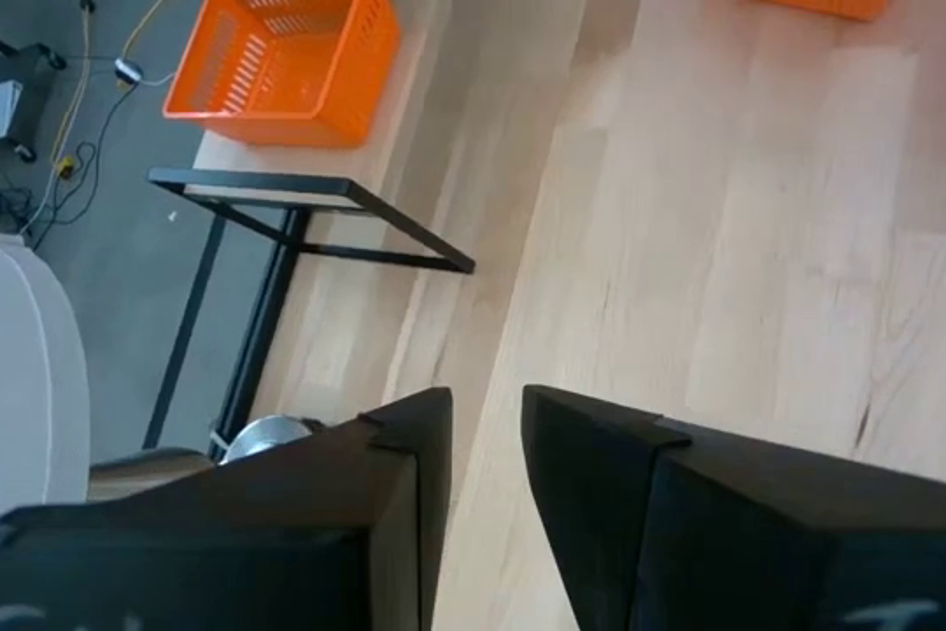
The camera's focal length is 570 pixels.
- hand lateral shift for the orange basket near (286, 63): Left: 0.12 m
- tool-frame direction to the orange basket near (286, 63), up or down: Up
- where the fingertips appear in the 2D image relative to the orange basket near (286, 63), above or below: Below
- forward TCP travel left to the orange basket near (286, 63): 0.37 m
